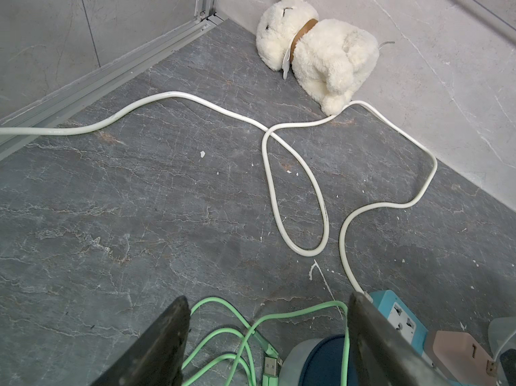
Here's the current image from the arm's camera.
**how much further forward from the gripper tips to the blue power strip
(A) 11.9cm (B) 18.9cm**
(A) 11.9cm

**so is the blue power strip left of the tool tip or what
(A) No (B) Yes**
(A) No

